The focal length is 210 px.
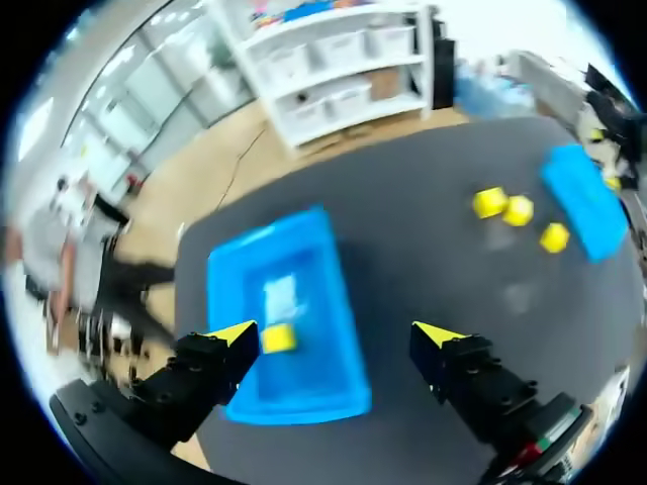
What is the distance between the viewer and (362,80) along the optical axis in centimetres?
112.4

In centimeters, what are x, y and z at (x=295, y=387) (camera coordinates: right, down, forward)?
(-5.0, 18.5, 23.3)

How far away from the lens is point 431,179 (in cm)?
30.9

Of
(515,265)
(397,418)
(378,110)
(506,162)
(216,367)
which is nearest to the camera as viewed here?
(216,367)

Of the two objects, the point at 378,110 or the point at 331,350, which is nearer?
the point at 331,350

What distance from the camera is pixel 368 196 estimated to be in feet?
1.053

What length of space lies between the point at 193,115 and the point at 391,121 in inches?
93.56

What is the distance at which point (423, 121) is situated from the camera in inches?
53.53

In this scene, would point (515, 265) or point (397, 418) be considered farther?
point (515, 265)

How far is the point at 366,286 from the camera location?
10.50 inches

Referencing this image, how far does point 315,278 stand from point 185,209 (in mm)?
1822

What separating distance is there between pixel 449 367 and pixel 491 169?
38.2cm

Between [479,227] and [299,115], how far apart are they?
4.414ft

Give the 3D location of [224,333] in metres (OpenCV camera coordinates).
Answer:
(-0.050, 0.040, 0.083)

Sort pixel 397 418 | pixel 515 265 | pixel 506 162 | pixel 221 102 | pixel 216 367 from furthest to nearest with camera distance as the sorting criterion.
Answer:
1. pixel 221 102
2. pixel 506 162
3. pixel 515 265
4. pixel 397 418
5. pixel 216 367

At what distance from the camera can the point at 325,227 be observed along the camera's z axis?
0.243 meters

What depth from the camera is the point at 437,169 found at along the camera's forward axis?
31.5 centimetres

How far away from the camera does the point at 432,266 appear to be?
0.843 feet

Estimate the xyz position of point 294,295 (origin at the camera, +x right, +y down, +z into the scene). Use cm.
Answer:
(-5.4, 6.7, 28.8)

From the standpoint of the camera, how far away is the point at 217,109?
200.2cm

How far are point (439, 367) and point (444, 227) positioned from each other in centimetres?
24.3

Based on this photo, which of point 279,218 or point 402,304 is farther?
point 279,218

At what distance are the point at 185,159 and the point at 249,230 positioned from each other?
98.57 inches
